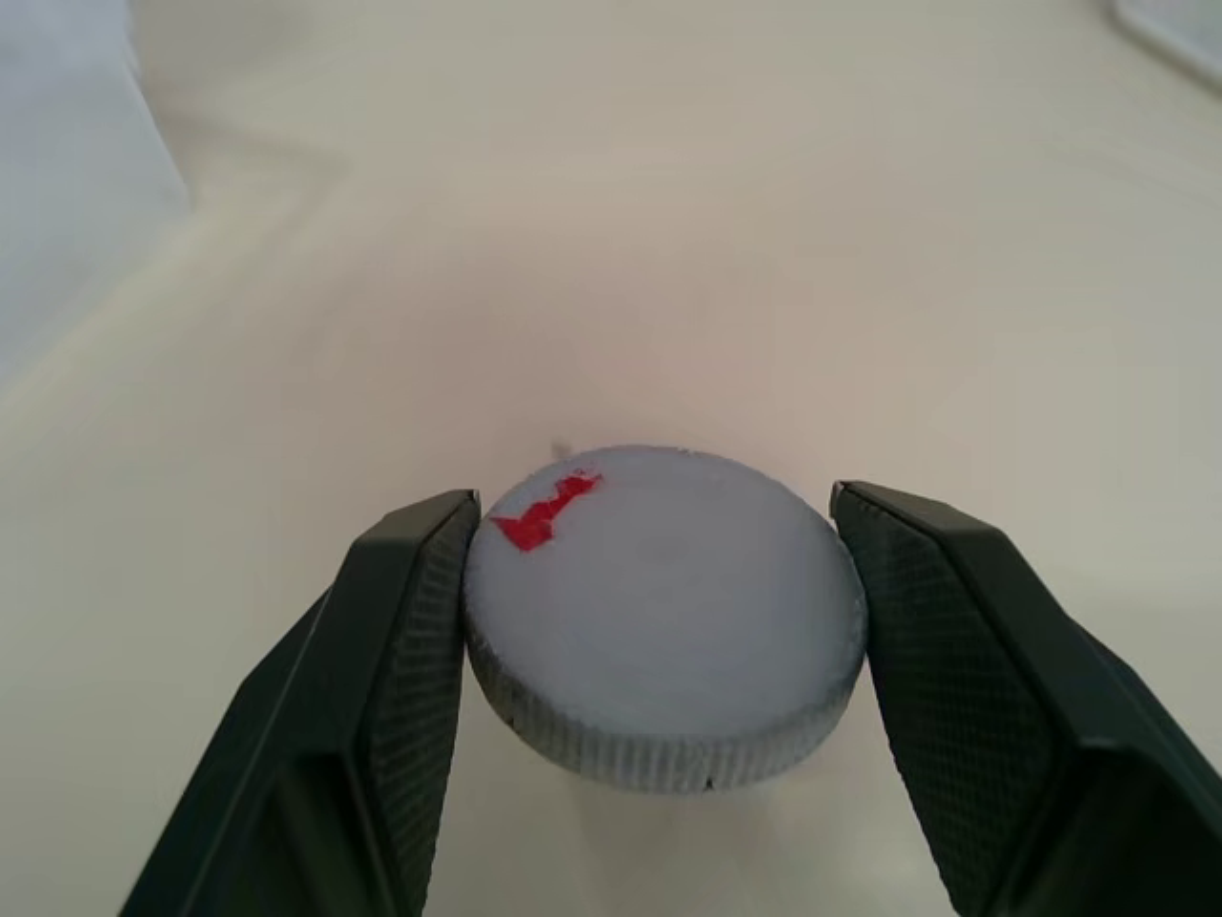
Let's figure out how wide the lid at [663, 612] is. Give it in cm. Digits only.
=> 4
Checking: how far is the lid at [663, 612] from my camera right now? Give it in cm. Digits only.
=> 8
